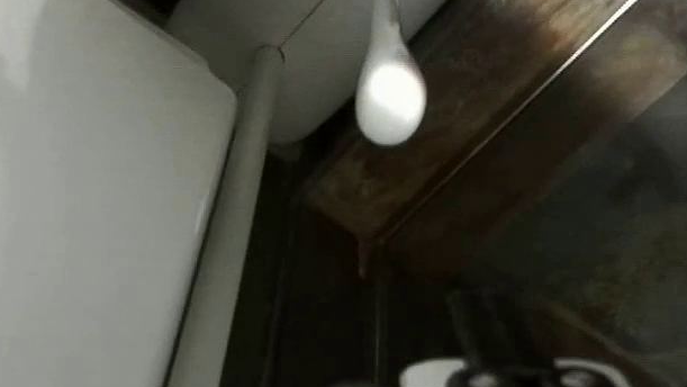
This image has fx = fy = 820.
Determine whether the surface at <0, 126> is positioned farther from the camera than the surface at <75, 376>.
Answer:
yep
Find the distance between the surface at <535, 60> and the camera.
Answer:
62.6 cm
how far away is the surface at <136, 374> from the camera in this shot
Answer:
24.2 cm
